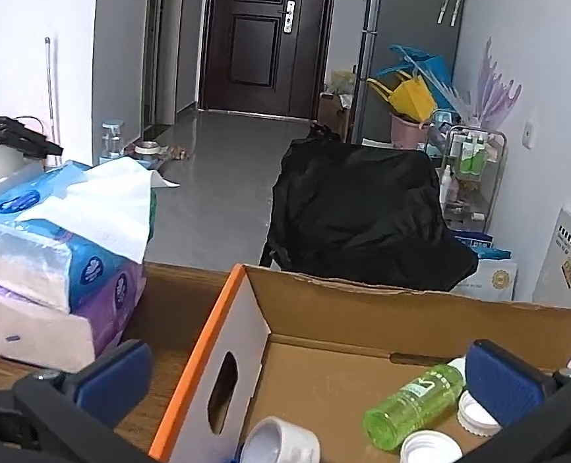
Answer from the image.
Query: how far past the surface at (183, 180) is the surface at (202, 78), depth-wise
Measure in metres.
Result: about 1.65 m
Query: Seen from the camera, which is farther off, the surface at (434, 24) or the surface at (309, 30)?
Result: the surface at (309, 30)
Query: Looking from the camera, how much further away is the surface at (529, 75) than the surface at (321, 385) (metres)?
Result: about 1.29 m
Query: Give me the range from the camera to the surface at (187, 64). Measure in metres.
Result: about 4.17 m
